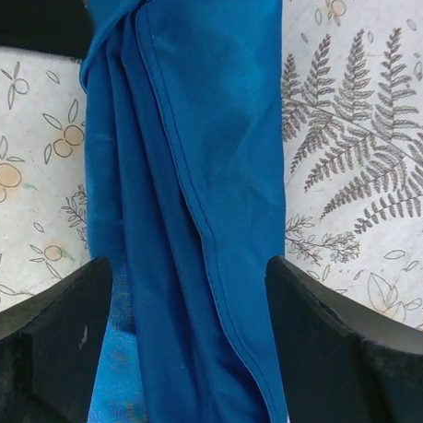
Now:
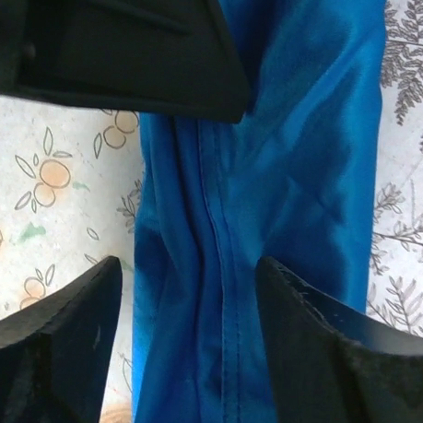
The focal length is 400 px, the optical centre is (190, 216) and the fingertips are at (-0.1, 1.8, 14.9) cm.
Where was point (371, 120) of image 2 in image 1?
[278, 147]
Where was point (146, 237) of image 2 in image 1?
[101, 234]
